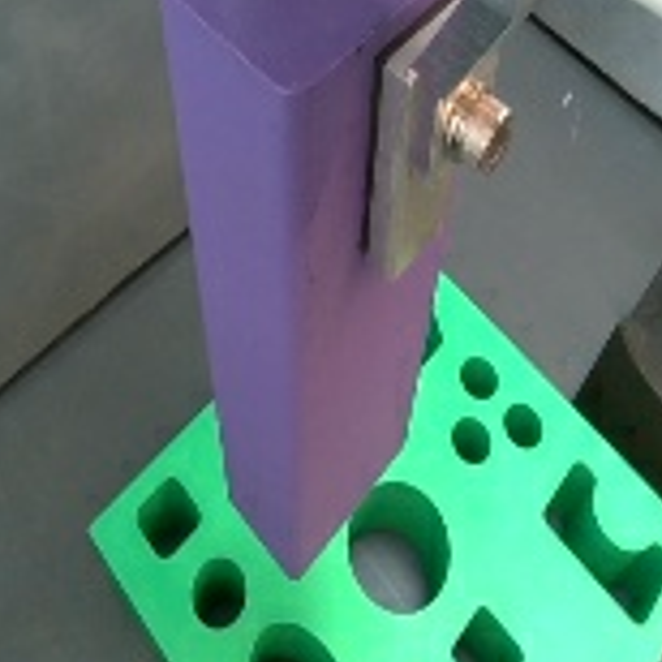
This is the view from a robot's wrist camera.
[INFO] estimated 3D distance, pixel (457, 346) to the green board near (208, 569): 16.9cm
[INFO] proximity winner the green board near (208, 569) vs the tall purple bar near (303, 247): The tall purple bar
[INFO] spatial distance pixel (513, 475) to the tall purple bar near (303, 247): 26.1cm
